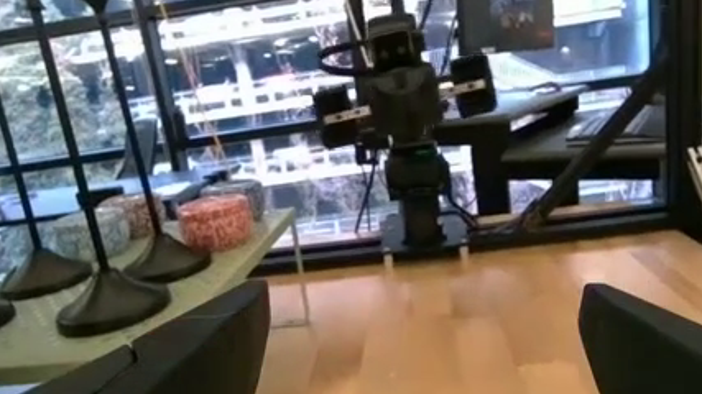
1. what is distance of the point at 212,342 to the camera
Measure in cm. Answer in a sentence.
The distance from the camera to the point at 212,342 is 7.9 cm.
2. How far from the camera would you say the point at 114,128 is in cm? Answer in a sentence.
The image puts the point at 114,128 at a depth of 354.7 cm.
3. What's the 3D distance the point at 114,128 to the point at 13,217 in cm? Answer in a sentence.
The direct distance between the point at 114,128 and the point at 13,217 works out to 149.3 cm.
